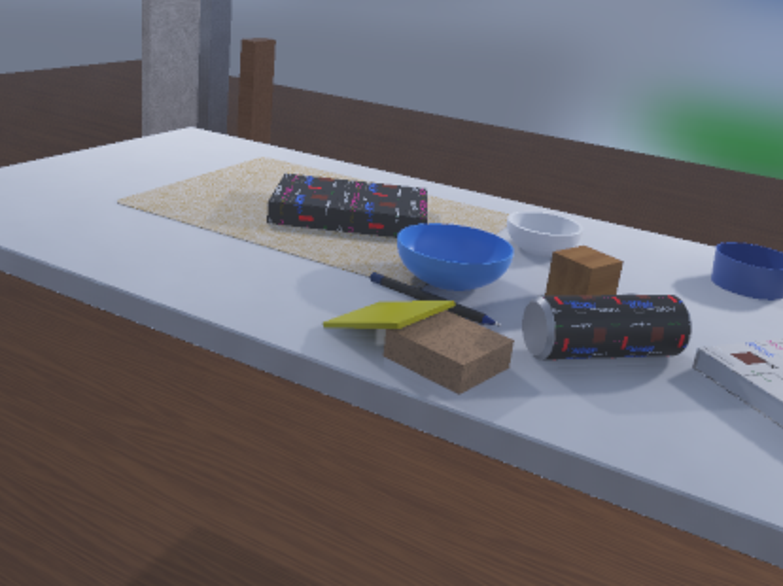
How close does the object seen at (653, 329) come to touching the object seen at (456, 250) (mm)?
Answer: Approximately 80 millimetres.
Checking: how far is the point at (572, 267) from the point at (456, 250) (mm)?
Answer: Approximately 133 millimetres.
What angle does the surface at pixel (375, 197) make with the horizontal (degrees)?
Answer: Approximately 0°.
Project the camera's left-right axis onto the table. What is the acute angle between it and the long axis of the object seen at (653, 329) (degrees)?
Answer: Approximately 16°.
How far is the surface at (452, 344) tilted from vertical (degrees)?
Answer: Approximately 90°.
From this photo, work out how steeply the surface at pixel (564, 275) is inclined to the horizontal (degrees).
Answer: Approximately 90°.
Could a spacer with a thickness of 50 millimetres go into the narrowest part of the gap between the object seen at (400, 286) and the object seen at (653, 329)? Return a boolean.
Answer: False
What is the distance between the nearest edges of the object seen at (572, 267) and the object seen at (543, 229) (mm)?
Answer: Approximately 68 millimetres.
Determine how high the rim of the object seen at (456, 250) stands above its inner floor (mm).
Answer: Approximately 33 millimetres.
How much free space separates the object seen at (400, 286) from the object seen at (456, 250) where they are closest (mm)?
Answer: Approximately 14 millimetres.
